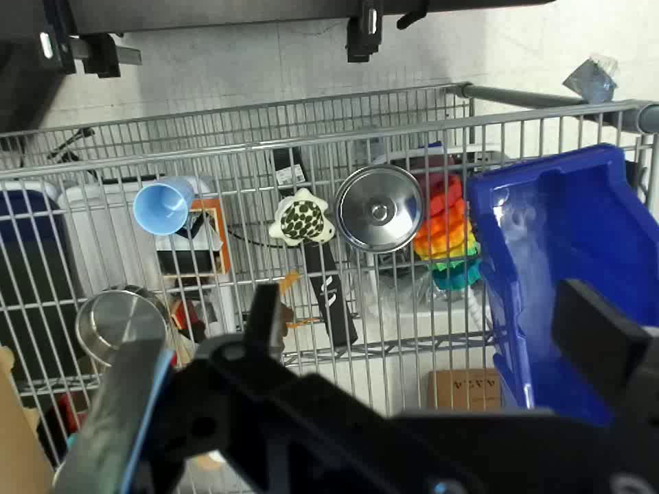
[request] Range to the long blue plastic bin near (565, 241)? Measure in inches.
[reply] 21.5
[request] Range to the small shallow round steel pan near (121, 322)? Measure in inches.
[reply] 22.8
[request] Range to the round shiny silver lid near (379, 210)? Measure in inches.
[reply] 20.9
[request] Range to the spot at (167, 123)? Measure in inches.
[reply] 48.1
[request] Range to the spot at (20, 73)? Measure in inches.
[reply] 42.9
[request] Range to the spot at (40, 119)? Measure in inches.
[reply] 47.6
